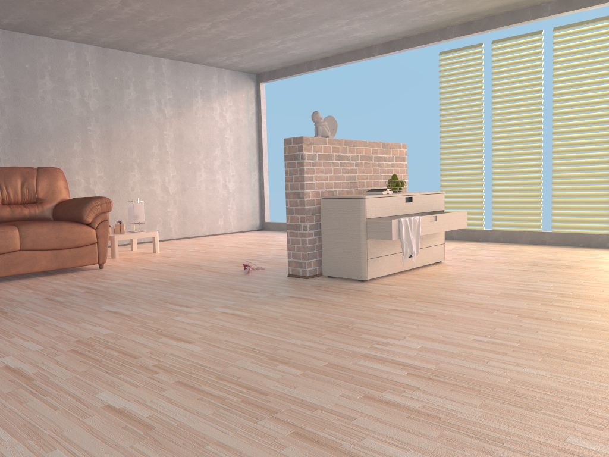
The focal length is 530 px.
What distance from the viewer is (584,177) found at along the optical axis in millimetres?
5253

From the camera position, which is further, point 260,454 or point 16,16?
point 16,16

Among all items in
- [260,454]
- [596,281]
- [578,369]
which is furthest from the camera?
[596,281]

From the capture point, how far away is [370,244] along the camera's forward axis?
12.3 feet

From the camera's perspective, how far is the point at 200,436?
1484 millimetres

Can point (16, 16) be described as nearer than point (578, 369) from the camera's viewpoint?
No

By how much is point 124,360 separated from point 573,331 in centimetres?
197

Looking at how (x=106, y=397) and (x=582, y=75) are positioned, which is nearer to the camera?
(x=106, y=397)

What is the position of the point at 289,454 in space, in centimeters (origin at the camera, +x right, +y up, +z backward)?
(-4, -59, -137)

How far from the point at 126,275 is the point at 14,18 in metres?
3.06

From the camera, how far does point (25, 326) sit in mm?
2771

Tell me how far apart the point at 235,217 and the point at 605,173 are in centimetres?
500

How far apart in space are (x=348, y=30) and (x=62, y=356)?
5.02 meters

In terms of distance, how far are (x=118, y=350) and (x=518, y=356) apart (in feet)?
5.50

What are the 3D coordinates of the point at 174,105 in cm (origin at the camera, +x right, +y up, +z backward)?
(-179, 170, -727)

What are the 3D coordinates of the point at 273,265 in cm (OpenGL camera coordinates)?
(-28, -33, -470)

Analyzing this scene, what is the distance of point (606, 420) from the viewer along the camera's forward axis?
150cm

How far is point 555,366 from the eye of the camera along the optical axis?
1.95 metres

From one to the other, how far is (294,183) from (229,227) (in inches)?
167

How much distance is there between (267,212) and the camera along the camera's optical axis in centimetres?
850

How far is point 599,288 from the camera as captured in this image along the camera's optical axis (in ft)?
10.8

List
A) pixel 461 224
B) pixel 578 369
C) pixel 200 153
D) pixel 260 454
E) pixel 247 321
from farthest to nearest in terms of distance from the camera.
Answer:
pixel 200 153
pixel 461 224
pixel 247 321
pixel 578 369
pixel 260 454

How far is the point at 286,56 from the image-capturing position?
7.22m
